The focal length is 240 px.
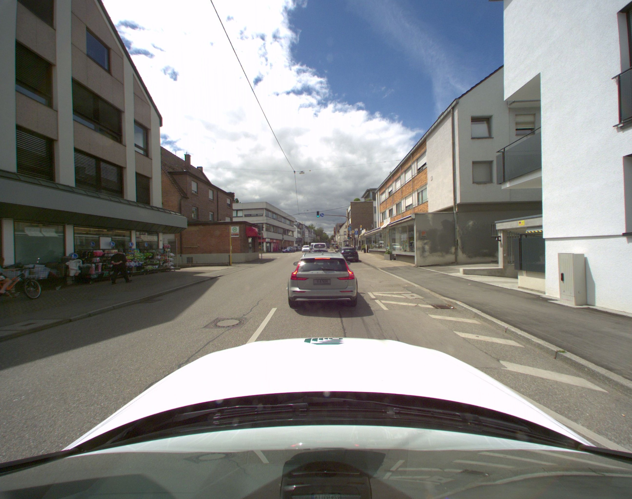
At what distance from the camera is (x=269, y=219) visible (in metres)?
59.7

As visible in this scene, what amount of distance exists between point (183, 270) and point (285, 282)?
10.3 meters

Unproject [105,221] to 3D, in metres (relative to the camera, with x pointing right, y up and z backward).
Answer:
(-9.86, 1.19, -10.85)

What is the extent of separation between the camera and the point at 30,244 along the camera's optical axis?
876 cm

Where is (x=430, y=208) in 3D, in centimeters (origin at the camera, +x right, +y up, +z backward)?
(873, 308, -1873)

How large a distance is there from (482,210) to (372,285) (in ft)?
34.3

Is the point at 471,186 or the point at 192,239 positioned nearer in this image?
the point at 471,186

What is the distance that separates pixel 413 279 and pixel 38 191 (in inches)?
571

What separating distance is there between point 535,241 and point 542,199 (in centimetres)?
120

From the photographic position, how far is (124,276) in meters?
10.7

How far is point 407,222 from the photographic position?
17.4m

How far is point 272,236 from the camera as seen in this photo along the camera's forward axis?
61.5 metres

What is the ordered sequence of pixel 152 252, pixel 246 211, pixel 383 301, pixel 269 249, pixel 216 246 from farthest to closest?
pixel 269 249 > pixel 246 211 > pixel 216 246 > pixel 152 252 > pixel 383 301

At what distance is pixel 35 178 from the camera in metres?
8.29

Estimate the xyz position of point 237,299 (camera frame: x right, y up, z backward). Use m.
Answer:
(-2.61, -1.61, -7.48)

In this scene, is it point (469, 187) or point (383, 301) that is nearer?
point (383, 301)

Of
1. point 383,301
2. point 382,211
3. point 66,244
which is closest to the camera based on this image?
point 383,301

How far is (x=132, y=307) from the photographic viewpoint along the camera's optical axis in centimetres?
722

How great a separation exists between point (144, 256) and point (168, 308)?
9280mm

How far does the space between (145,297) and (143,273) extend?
6.38 m

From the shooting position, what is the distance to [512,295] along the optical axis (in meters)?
6.80

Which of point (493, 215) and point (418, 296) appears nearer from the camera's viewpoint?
point (418, 296)

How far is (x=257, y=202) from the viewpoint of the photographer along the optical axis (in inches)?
2276
